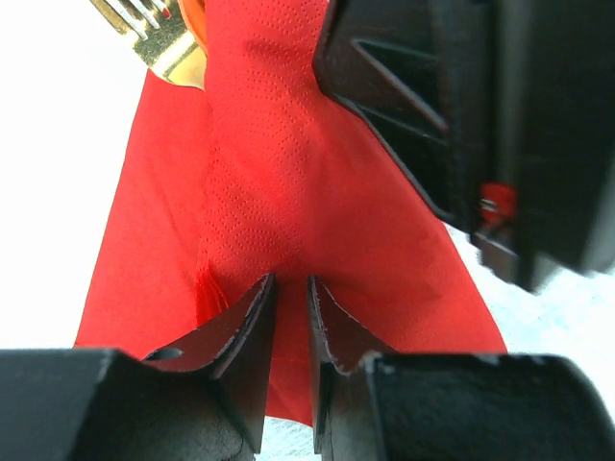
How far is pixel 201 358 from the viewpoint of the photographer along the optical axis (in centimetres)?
6.6

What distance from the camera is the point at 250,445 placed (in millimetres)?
84

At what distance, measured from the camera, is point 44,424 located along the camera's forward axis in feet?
0.099

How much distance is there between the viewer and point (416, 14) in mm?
70

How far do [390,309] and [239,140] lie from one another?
87 mm

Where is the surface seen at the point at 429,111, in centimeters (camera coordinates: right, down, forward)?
(2.5, -2.5, 7.5)

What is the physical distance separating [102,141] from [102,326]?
0.074 metres

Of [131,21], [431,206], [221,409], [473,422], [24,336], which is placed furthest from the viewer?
[24,336]

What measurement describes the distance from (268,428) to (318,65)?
0.149 metres

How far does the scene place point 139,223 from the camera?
0.146 metres

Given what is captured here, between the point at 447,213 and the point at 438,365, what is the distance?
51 millimetres

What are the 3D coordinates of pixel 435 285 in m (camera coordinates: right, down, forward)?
(0.051, 0.020, 0.147)

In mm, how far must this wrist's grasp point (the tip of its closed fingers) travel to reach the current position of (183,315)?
47

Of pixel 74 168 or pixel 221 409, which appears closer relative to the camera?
pixel 221 409

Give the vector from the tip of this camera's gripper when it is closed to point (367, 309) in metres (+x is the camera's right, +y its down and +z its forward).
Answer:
(0.030, 0.013, 0.001)

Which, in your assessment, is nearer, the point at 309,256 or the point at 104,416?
the point at 104,416

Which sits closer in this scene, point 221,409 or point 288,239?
point 221,409

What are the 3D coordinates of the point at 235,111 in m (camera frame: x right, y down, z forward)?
(-0.025, -0.044, 0.136)

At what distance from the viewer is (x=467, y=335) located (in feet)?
0.488

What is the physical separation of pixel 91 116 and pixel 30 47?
0.031 m

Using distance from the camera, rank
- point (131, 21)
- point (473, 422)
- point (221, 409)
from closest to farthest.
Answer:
point (473, 422)
point (221, 409)
point (131, 21)

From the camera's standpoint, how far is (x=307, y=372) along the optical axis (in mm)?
158

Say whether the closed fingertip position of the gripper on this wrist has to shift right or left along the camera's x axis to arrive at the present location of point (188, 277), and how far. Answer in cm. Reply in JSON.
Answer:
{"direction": "left", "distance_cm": 4.1}

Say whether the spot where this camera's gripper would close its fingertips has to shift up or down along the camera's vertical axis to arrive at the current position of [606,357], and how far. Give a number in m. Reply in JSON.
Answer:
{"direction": "down", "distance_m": 0.037}

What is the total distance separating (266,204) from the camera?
0.466 ft

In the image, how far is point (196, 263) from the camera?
0.149 metres

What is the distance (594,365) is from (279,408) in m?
0.140
